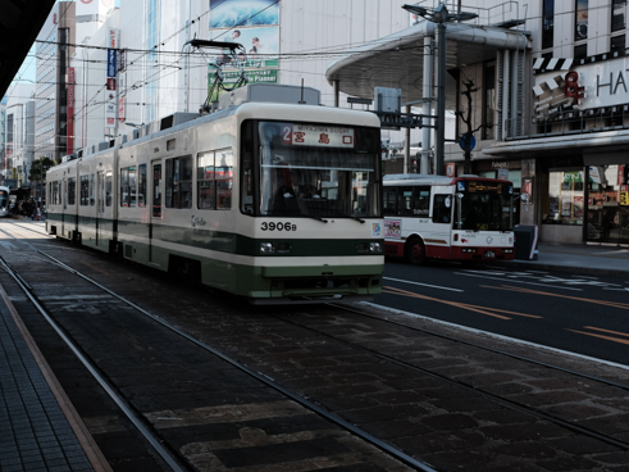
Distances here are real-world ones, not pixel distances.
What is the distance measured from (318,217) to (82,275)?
703 cm

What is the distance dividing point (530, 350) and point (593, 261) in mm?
15359

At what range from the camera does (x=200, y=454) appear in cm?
462

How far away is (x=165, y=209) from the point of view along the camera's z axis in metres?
13.1

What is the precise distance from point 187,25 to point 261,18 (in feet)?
27.6

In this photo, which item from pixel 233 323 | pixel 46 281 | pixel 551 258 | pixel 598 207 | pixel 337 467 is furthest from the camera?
pixel 598 207

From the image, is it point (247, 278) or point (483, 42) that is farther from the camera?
point (483, 42)

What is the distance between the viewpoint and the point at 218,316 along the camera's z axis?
397 inches

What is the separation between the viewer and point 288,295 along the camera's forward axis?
1007 centimetres

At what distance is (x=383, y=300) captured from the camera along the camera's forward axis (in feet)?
40.4

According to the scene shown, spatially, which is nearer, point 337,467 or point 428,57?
point 337,467

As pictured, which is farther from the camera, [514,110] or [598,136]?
[514,110]

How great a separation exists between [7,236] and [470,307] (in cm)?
2412

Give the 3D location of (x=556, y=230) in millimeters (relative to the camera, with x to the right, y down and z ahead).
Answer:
(10199, -242, 31073)

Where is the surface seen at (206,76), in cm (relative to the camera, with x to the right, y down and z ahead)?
(-1143, -1694, 7737)

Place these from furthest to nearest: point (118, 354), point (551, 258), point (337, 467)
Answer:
point (551, 258)
point (118, 354)
point (337, 467)

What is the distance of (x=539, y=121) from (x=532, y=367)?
80.2 feet

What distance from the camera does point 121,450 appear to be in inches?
184

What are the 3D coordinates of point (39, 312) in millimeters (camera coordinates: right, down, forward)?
(-3851, 1066, 10104)

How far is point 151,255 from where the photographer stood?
14.0 meters

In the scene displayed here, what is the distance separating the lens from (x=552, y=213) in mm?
31324

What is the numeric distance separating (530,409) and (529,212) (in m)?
26.8

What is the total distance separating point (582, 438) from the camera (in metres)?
5.12
